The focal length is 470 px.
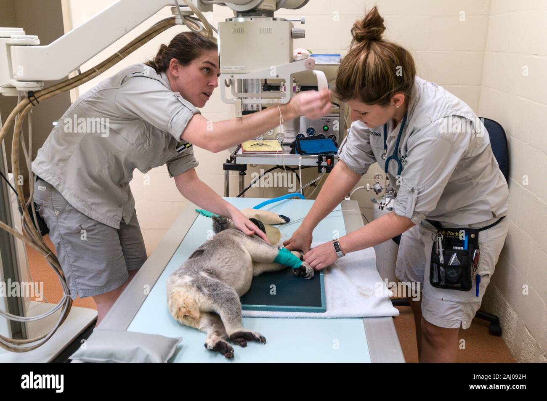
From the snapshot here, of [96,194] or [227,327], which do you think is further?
[96,194]

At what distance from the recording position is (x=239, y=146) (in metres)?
3.10

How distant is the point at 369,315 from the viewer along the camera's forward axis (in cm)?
140

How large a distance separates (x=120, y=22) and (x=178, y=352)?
937mm

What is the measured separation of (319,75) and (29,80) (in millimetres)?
901

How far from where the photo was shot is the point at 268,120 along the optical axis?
4.49ft

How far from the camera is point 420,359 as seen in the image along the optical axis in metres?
1.93

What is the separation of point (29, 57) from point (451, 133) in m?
1.30

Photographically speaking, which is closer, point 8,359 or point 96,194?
point 96,194

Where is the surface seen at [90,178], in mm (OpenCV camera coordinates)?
(-659, -79, 1707)

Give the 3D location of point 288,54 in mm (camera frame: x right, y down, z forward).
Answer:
(38, -367, 1193)

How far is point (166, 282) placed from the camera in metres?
1.54

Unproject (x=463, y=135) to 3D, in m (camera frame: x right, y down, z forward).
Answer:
(0.60, -0.20, 1.48)

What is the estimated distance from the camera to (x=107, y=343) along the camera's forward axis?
45.9 inches

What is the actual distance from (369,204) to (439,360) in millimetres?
2003

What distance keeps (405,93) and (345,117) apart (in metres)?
1.81

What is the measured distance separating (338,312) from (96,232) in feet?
3.07

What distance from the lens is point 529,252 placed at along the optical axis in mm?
2441

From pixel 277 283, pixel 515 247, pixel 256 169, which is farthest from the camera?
pixel 256 169

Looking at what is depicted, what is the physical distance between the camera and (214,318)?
1334 millimetres

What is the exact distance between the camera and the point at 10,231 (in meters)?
1.64

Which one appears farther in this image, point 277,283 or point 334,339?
point 277,283

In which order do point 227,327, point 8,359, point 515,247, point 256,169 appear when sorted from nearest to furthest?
point 227,327, point 8,359, point 515,247, point 256,169
